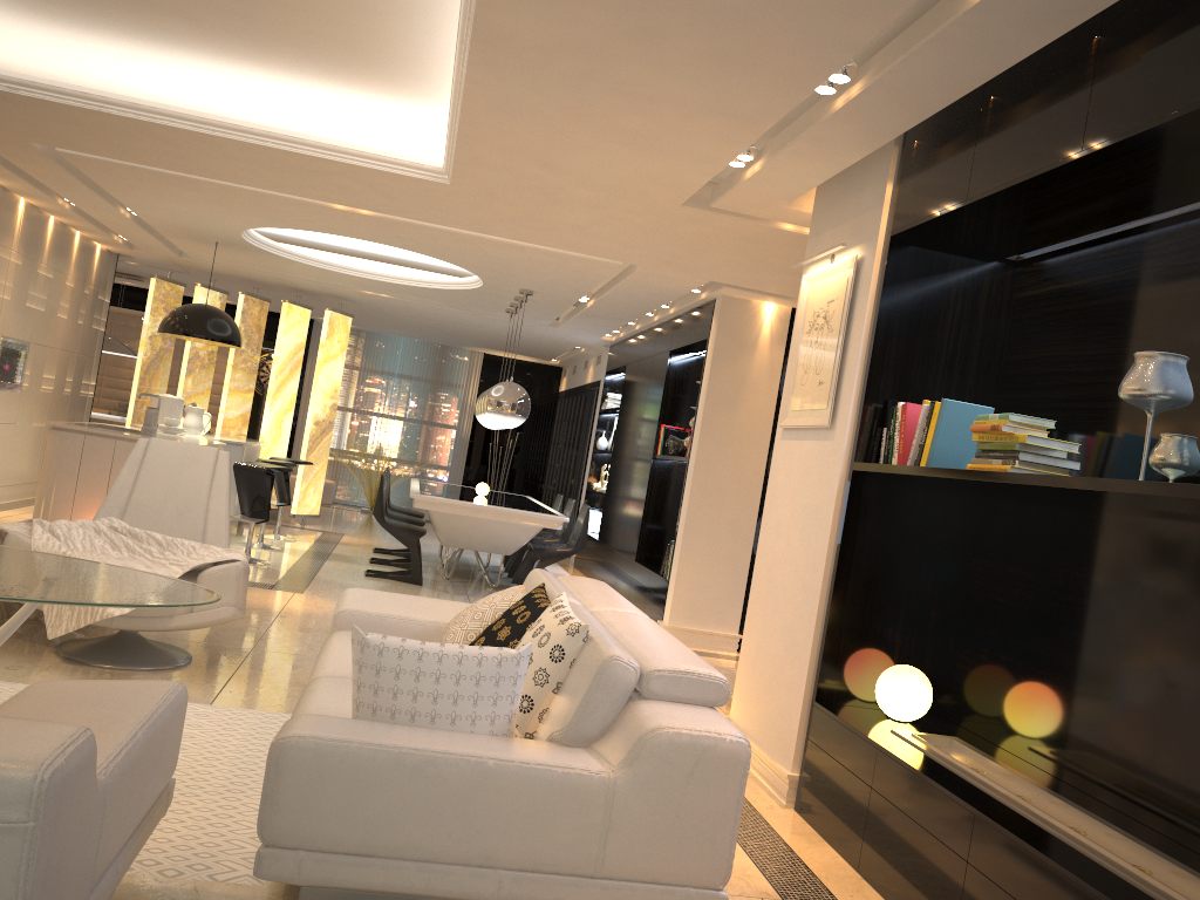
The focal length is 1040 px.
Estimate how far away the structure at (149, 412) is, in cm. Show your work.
Edge pixels: (149, 393), (149, 435)
Actual size ≈ 32.3 cm
Apparent size = 435 − 393 = 42 px
Distance from the camera = focal length × actual size / apparent size = 1040 × 32.3 / 42 = 799.8 cm
